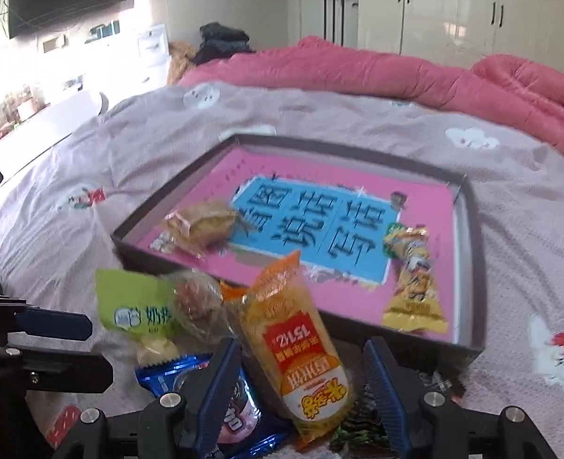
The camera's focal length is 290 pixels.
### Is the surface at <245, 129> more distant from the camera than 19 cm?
Yes

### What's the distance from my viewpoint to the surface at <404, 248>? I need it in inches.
Maybe 7.8 in.

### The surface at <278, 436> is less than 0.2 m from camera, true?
Yes

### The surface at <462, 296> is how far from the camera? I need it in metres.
Its depth is about 0.186 m.

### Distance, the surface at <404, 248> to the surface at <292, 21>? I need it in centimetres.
The distance is about 362.8 cm.

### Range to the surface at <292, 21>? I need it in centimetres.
Estimated at 279.7 cm.

